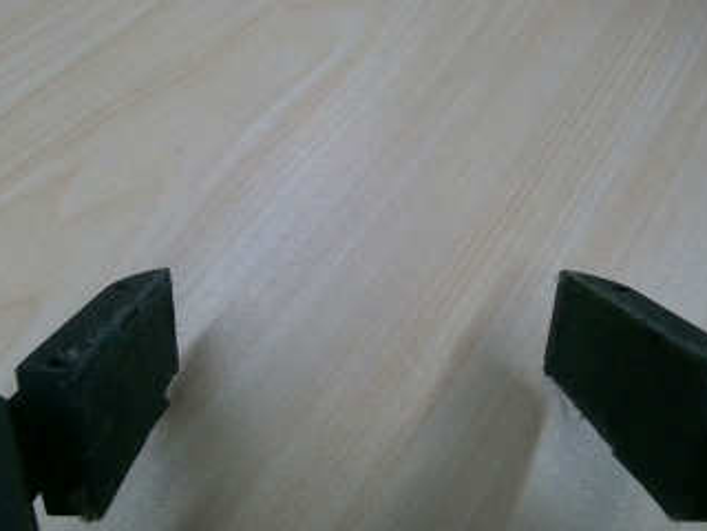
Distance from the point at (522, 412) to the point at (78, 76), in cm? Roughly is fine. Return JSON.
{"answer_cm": 15}

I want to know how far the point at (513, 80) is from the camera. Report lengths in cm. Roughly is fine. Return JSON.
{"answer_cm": 15}

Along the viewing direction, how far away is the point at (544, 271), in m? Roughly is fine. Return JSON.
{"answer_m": 0.12}

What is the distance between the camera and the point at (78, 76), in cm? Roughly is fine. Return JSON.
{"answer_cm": 14}

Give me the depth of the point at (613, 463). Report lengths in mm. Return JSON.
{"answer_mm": 105}

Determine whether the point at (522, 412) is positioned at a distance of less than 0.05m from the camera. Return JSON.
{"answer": false}

